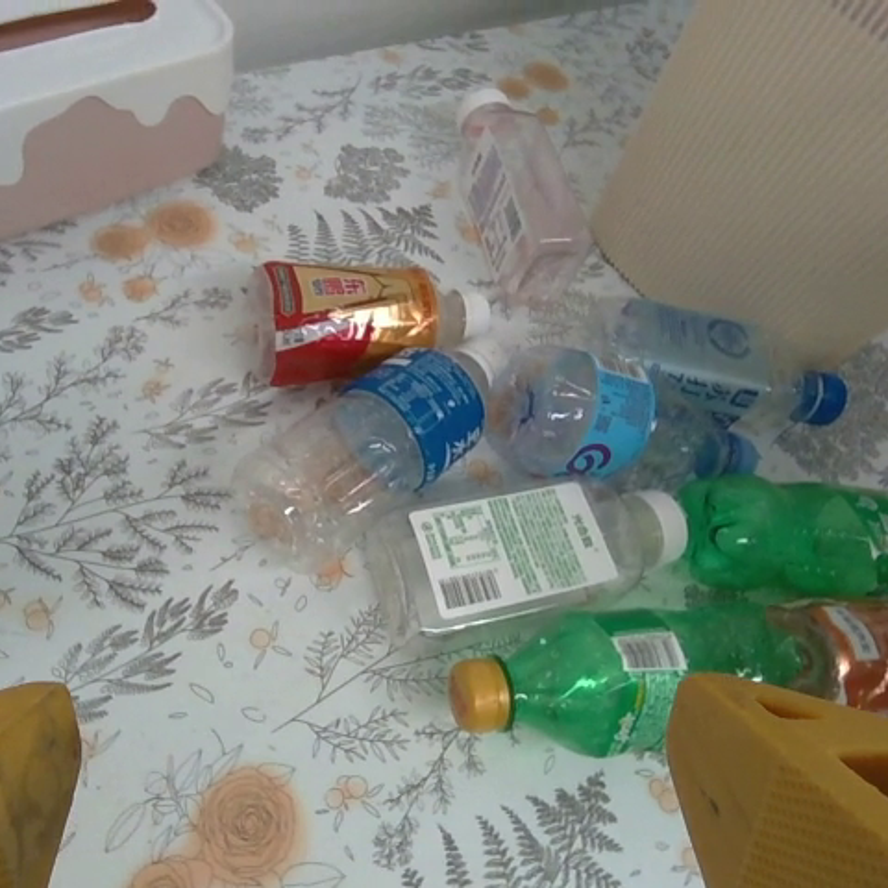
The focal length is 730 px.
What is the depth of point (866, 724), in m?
0.075
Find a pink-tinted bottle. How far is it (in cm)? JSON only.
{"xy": [520, 202], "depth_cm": 43.5}
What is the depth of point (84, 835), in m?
0.288
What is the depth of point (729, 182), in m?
0.410
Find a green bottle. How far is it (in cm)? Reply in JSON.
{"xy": [594, 683], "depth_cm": 30.1}
